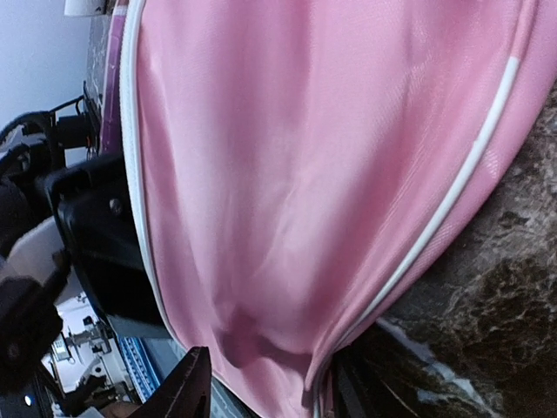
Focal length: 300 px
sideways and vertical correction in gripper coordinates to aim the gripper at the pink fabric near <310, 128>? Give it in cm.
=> Right 1.0 centimetres, then up 7.4 centimetres.
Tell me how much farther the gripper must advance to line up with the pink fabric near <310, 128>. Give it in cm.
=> 1.4 centimetres.
